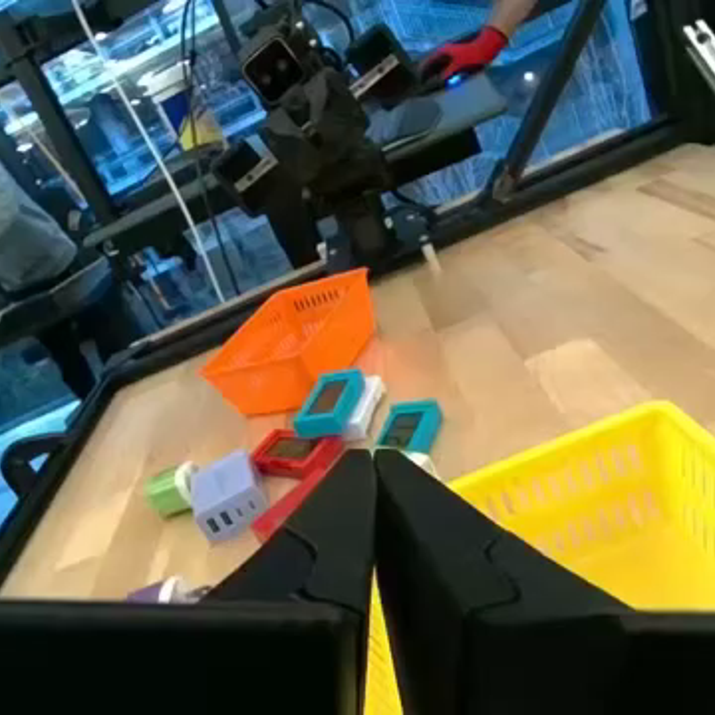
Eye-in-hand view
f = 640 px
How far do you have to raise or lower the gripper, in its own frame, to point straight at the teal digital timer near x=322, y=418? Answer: Down: 13 cm.
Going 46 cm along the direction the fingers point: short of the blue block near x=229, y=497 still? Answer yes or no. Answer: No.
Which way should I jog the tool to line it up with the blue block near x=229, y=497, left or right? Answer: Left.
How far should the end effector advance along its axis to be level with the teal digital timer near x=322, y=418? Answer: About 30 cm.
